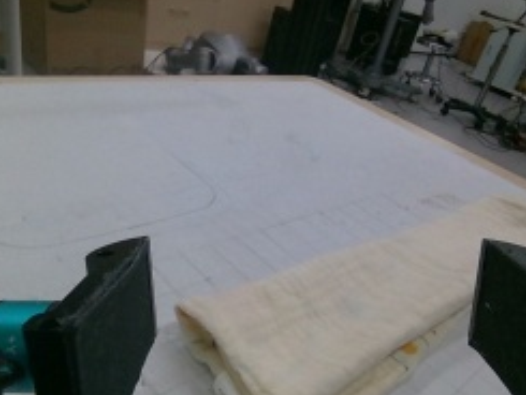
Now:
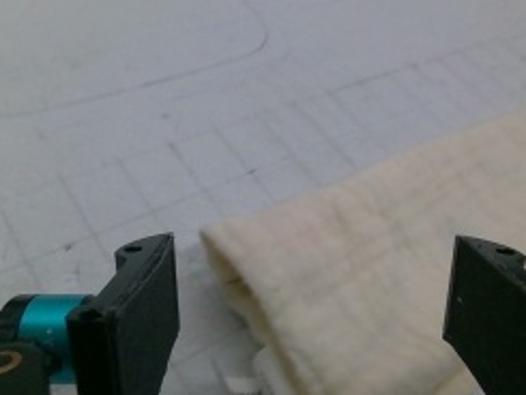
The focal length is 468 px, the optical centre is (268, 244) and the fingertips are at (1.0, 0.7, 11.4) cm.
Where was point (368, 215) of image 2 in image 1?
[287, 295]
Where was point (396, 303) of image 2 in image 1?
[308, 347]
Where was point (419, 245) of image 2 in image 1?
[324, 315]
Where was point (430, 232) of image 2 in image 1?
[331, 307]
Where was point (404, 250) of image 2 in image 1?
[313, 317]
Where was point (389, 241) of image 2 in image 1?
[303, 311]
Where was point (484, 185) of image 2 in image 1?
[367, 278]
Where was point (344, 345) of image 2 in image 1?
[274, 369]
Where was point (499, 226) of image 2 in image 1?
[378, 301]
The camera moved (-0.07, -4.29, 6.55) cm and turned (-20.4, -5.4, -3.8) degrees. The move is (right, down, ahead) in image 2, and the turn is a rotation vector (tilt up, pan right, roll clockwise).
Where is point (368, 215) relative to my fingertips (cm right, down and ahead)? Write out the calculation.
Same point in image 1: (287, 295)
Lens distortion: small
With the camera's turn undone = (287, 295) rotated by (20.4, 5.4, 3.8) degrees = (335, 128)
Disparity in y = 128 - 215 = -87 px
Pixels from centre = 128 - 244 = -116 px
Depth = (focal length * move down - pixels from centre * move ahead) / disparity = (468 * (-4.29) - (-116) * 6.55) / (-87) = (-2007.72 - (-759.8)) / (-87) = -1247.92 / (-87) = 14.3 cm
Right of the camera = (x - centre x) * depth / focal length = (368 - 268) * 14.3 / 468 = 3.1 cm
Down from the camera = (y - centre y) * depth / focal length = (215 - 244) * 14.3 / 468 = -0.9 cm
Offset = (right, down, depth) - fingertips = (3.1, -0.9, 14.3) - (1.0, 0.7, 11.4) = (2.1, -1.6, 2.9) cm
If I closed now, would that point be between the fingertips? no
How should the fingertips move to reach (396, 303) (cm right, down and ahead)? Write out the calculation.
Same point in image 1: (308, 347)
Lens distortion: small
With the camera's turn undone = (308, 347) rotated by (20.4, 5.4, 3.8) degrees = (351, 182)
Disparity in y = 182 - 303 = -121 px
Pixels from centre = 182 - 244 = -62 px
Depth = (focal length * move down - pixels from centre * move ahead) / disparity = (468 * (-4.29) - (-62) * 6.55) / (-121) = (-2007.72 - (-406.1)) / (-121) = -1601.62 / (-121) = 13.2 cm
Right of the camera = (x - centre x) * depth / focal length = (396 - 268) * 13.2 / 468 = 3.6 cm
Down from the camera = (y - centre y) * depth / focal length = (303 - 244) * 13.2 / 468 = 1.7 cm
Offset = (right, down, depth) - fingertips = (3.6, 1.7, 13.2) - (1.0, 0.7, 11.4) = (2.6, 1.0, 1.8) cm
If I closed now, would that point be between the fingertips? maybe
